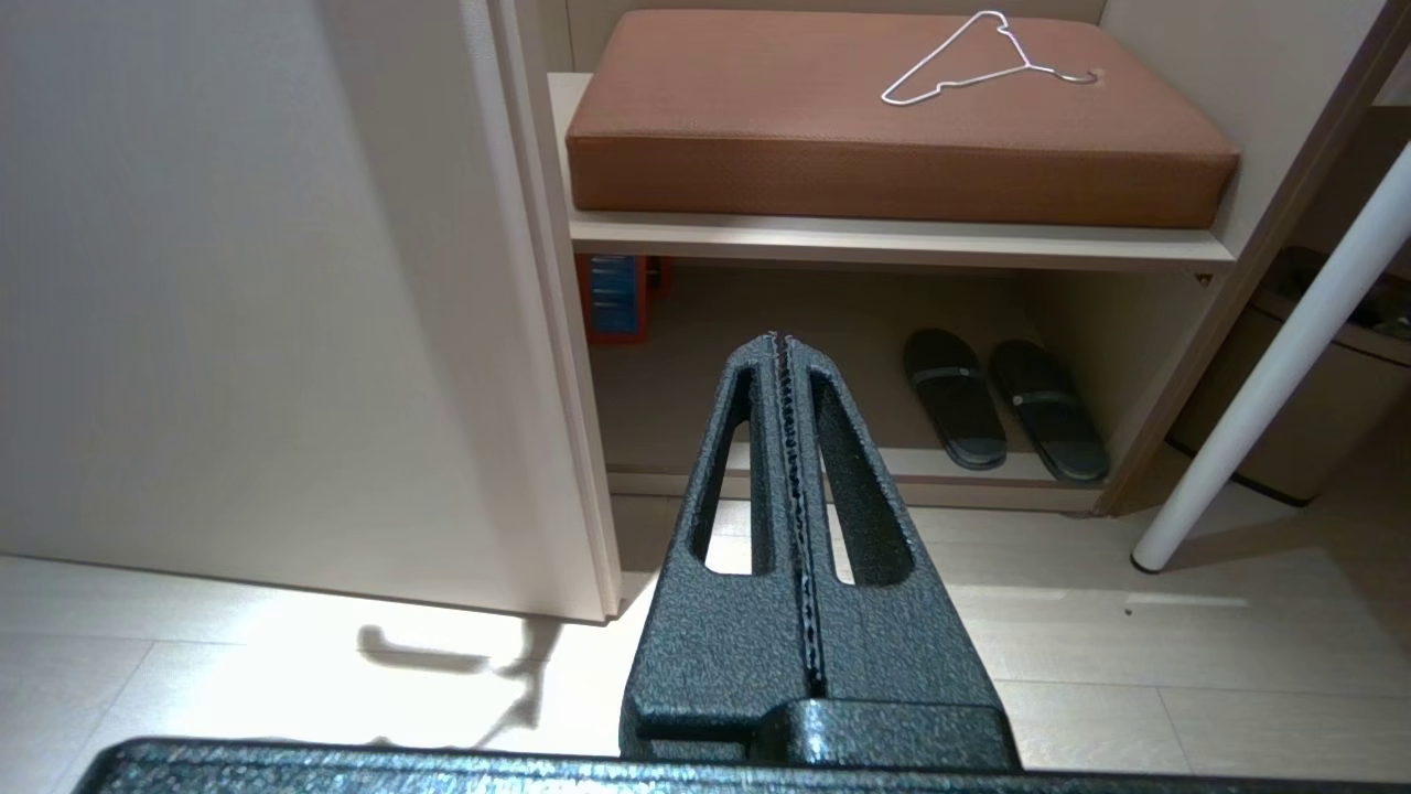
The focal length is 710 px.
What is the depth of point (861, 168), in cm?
74.0
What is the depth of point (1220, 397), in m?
0.976
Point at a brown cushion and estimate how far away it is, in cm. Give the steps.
Position in the image: (881, 122)
Edges: (578, 107), (1215, 127)
Apparent size = √((1215 - 578)² + (127 - 107)²) = 637 px
Actual size ≈ 67.9 cm
Distance = focal length · actual size / apparent size = 710 · 67.9 / 637 = 75.7 cm
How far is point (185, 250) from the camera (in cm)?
57.5
